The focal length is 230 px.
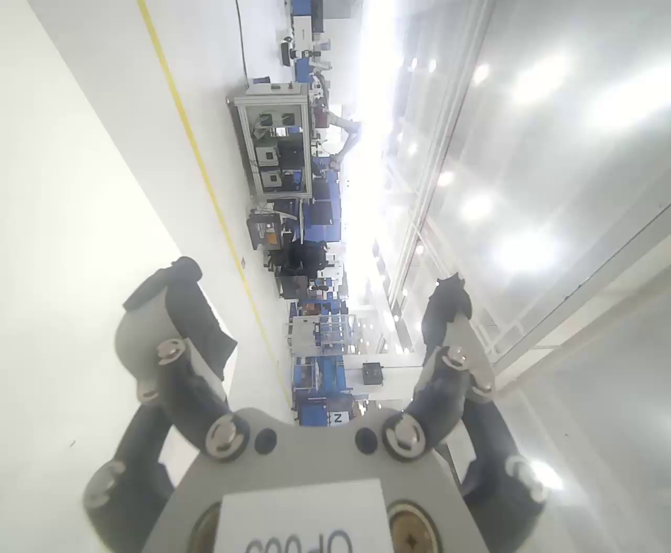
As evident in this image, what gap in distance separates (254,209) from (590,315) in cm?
578.7

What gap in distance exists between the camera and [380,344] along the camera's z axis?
7.874m

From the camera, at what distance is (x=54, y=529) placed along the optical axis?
0.950 ft

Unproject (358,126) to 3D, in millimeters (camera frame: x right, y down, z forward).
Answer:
(496, -2068, 3259)

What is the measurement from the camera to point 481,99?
16.287 feet

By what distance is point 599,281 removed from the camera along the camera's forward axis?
11.583 ft

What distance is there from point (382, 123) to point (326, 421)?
8.359m

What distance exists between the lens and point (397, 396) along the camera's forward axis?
22.227ft

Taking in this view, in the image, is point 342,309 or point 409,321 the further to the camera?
point 409,321

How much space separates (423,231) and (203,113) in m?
6.613

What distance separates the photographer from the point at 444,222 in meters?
6.561

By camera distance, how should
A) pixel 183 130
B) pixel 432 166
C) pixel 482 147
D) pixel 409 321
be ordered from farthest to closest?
pixel 409 321 → pixel 432 166 → pixel 482 147 → pixel 183 130

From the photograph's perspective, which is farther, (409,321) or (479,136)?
(409,321)

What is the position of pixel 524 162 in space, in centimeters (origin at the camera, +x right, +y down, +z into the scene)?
(375.7, -209.7, 435.3)

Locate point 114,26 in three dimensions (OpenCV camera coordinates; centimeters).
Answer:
(-111.2, -132.4, 124.7)

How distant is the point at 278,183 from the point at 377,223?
505.9 cm

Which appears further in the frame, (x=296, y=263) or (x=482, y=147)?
(x=482, y=147)

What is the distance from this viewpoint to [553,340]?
4.457 meters

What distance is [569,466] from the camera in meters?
4.351

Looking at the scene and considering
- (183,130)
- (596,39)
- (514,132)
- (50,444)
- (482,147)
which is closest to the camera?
(50,444)

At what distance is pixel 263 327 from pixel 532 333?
5.139m

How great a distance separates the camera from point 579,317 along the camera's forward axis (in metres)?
3.967

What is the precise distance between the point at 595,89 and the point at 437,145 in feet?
9.502
